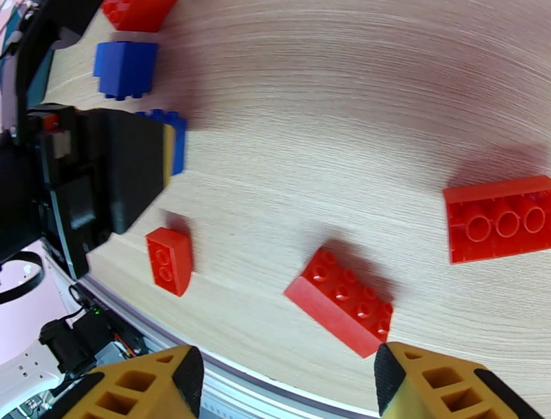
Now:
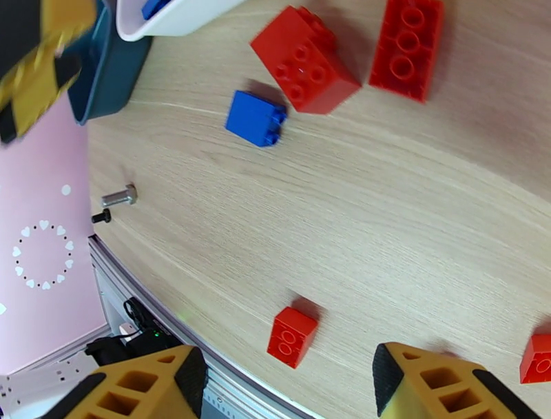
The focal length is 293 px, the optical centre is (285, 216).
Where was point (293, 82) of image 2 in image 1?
[113, 12]
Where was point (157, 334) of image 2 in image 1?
[97, 312]
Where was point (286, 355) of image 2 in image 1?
[169, 281]
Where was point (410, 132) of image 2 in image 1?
[214, 13]
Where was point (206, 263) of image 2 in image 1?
hidden
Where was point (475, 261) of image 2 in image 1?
[312, 105]
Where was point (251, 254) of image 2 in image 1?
hidden
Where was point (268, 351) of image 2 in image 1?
[155, 281]
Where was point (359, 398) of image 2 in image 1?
[266, 332]
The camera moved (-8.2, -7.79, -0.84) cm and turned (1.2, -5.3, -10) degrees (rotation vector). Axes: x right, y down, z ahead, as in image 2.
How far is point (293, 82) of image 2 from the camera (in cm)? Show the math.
In image 1: (113, 12)
Lens distortion: too large to triangulate
Estimated depth ≈ 14.7 cm
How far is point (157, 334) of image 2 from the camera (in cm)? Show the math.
In image 1: (97, 312)
Lens distortion: too large to triangulate
Estimated depth ≈ 39.5 cm
